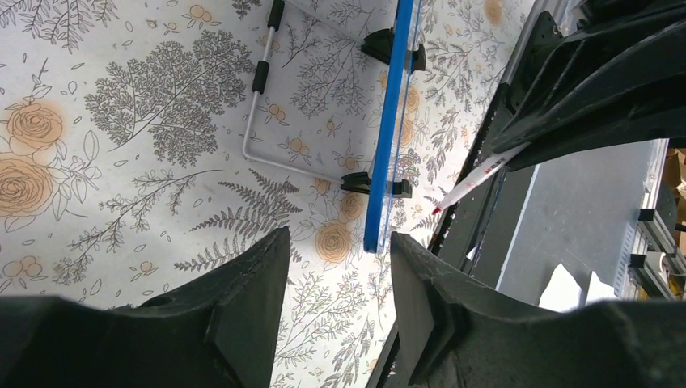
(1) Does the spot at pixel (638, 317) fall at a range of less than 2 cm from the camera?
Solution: no
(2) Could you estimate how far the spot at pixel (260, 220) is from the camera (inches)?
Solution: 11.8
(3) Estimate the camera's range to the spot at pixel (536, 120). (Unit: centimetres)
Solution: 20.4
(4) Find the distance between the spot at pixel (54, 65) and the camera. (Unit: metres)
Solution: 0.228
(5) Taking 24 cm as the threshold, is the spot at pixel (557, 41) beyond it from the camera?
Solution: yes
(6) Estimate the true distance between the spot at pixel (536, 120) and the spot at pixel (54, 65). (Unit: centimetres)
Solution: 30.9
